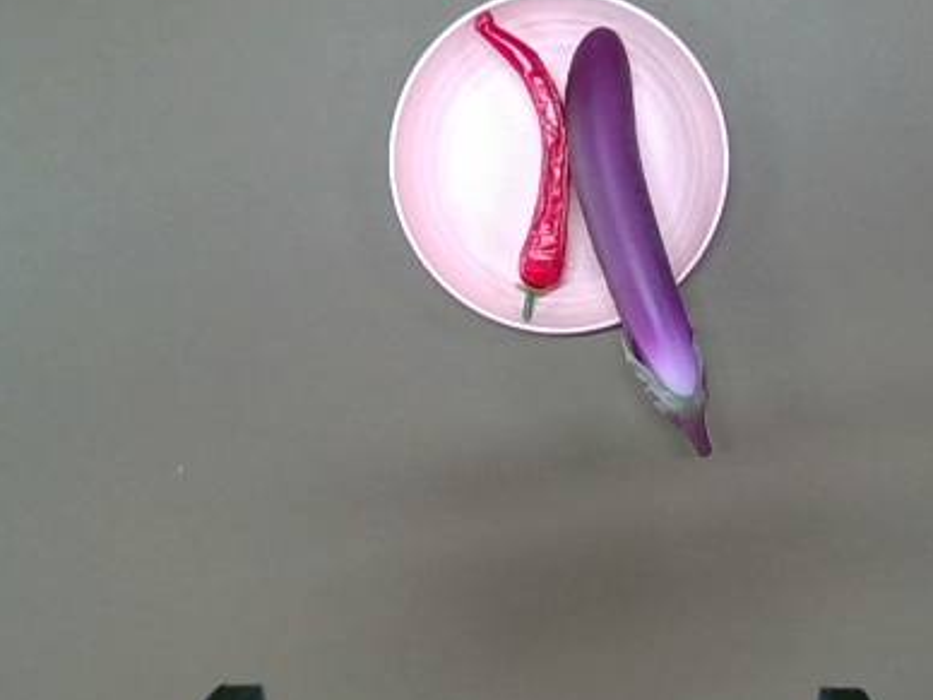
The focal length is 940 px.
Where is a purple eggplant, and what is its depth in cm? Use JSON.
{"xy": [599, 87], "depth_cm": 51.1}
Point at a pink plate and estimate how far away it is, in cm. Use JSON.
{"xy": [465, 147], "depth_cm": 55.4}
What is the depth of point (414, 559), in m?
0.599
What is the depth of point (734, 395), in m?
0.581
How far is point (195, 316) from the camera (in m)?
0.579
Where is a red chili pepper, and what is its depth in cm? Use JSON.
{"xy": [551, 215], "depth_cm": 55.0}
